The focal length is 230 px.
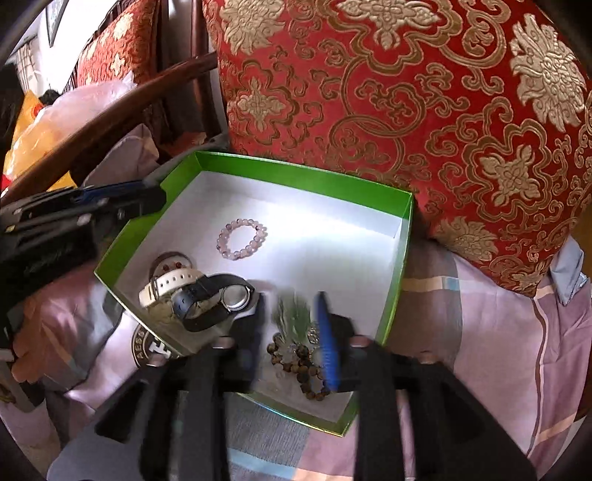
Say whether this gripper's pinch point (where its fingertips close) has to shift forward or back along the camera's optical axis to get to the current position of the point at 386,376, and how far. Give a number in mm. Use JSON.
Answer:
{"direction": "back", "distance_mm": 69}

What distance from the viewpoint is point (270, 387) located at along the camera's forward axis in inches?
6.75

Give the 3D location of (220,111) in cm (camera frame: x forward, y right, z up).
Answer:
(40.7, -15.2, 27.3)

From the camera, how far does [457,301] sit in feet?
0.594

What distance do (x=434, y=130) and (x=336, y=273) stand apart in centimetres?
16.3

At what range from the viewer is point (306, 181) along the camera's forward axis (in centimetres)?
23.8

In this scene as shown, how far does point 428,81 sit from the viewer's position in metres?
0.098

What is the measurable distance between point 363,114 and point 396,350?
202mm

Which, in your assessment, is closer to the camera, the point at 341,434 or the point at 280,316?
the point at 341,434

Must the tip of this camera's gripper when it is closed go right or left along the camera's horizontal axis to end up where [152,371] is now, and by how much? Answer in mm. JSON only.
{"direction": "left", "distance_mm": 51}

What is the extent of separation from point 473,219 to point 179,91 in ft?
1.935

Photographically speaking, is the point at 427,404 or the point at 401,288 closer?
the point at 427,404

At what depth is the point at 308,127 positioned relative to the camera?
182mm

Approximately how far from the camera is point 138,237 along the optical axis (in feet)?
0.753

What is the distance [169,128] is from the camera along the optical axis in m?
0.481

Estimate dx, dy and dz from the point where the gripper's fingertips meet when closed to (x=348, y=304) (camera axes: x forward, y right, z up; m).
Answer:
(0.079, 0.052, -0.024)

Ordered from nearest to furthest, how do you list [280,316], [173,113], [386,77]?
[386,77], [280,316], [173,113]

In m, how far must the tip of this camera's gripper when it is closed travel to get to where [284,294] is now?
0.097

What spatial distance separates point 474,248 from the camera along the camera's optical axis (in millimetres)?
175

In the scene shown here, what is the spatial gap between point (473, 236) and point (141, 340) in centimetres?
36.6

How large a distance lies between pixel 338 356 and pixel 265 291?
158 mm

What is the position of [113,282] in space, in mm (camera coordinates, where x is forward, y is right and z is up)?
(204, -211, -48)

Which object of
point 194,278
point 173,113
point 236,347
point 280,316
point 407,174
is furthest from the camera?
point 173,113

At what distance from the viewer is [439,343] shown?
16.5cm

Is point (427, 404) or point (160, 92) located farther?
point (160, 92)

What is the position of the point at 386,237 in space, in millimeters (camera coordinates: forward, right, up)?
(233, 102, 4)

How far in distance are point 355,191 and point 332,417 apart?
0.703 ft
